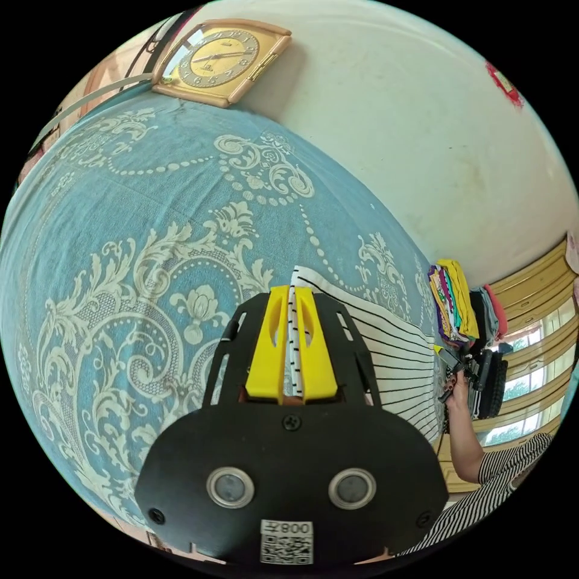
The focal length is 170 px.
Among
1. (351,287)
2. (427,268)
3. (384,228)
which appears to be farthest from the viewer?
(427,268)

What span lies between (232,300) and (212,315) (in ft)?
0.122

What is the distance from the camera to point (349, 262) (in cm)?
43.5

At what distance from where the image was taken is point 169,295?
0.640 ft

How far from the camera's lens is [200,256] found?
236 mm

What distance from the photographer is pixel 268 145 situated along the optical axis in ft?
1.432

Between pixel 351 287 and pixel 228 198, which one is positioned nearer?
pixel 228 198

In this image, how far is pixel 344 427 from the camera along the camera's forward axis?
0.148 feet

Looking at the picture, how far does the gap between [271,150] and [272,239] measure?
0.381 meters

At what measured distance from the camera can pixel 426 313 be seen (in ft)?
2.378

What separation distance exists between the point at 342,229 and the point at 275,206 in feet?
0.729

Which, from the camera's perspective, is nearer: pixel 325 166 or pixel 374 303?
pixel 374 303

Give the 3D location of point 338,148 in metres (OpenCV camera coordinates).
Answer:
(0.231, -0.717, 0.627)

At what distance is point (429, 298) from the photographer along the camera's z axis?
844 millimetres

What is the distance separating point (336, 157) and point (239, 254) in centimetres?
79.8

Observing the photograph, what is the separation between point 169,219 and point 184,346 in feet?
0.664

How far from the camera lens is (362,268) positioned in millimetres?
462

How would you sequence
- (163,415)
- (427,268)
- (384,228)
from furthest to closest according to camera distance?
(427,268) → (384,228) → (163,415)

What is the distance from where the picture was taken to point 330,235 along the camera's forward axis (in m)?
0.427

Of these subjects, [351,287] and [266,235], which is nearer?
[266,235]

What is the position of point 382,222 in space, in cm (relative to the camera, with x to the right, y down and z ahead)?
(43.8, -34.5, 70.3)

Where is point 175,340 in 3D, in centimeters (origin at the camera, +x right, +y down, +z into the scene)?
(-14.9, 5.9, 18.3)

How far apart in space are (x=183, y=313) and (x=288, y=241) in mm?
242
